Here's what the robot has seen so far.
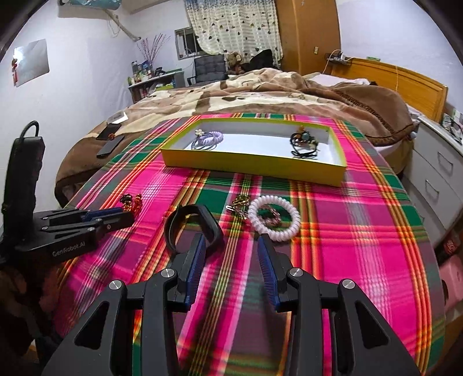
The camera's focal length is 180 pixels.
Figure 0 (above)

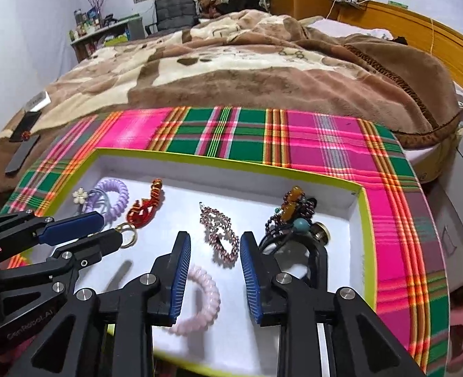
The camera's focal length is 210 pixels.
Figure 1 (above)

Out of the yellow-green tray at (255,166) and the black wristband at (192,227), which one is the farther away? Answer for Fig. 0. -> Of the yellow-green tray at (255,166) and the black wristband at (192,227), the more distant from the viewpoint is the yellow-green tray.
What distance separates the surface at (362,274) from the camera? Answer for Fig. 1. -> Along the camera's viewing axis, the surface at (362,274) is 123 mm out.
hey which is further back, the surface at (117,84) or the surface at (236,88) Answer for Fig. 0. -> For the surface at (117,84) versus the surface at (236,88), the deeper object is the surface at (117,84).
